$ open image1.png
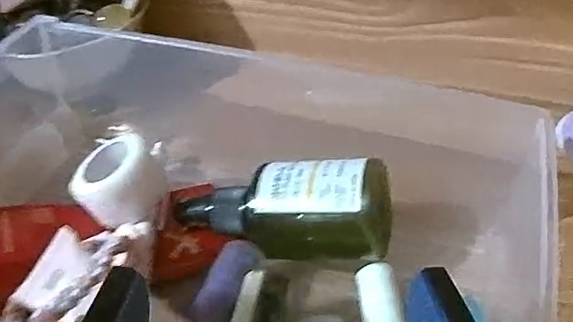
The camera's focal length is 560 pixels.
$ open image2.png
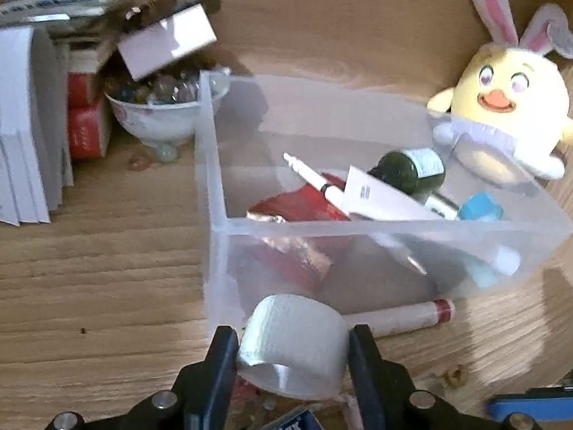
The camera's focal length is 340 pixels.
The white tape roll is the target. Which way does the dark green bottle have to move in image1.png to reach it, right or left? left
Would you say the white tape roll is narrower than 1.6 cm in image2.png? nope
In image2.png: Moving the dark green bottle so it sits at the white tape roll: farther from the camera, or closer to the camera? closer
